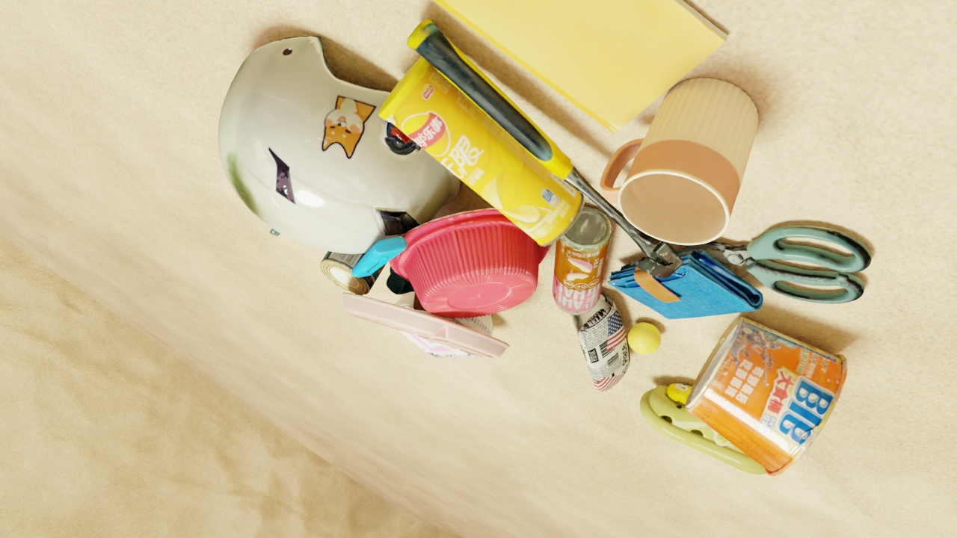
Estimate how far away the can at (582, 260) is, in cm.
76.9
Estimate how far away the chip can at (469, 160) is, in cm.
67.3
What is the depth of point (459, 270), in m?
0.755
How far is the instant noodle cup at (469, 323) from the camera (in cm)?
106.7
